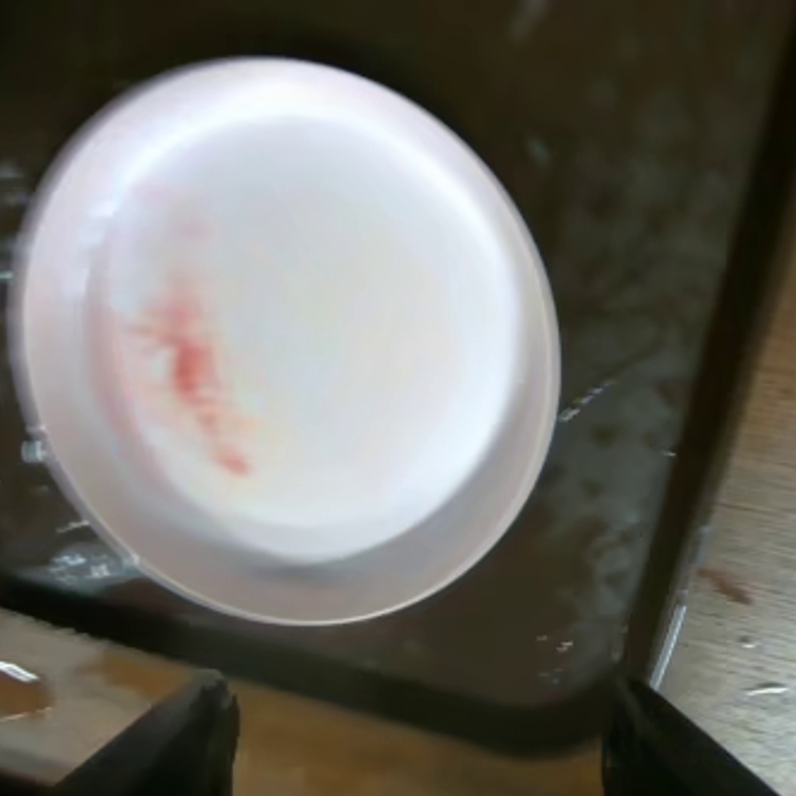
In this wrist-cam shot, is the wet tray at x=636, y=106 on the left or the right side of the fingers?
Right.
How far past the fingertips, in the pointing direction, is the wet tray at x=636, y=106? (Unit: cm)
Around 18.3 centimetres.
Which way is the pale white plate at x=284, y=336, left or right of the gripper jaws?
Left.
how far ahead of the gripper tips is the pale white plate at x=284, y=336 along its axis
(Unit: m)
Around 0.195 metres.
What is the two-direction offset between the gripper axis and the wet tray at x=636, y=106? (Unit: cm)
Right by 6.7 centimetres and up by 6.2 centimetres.
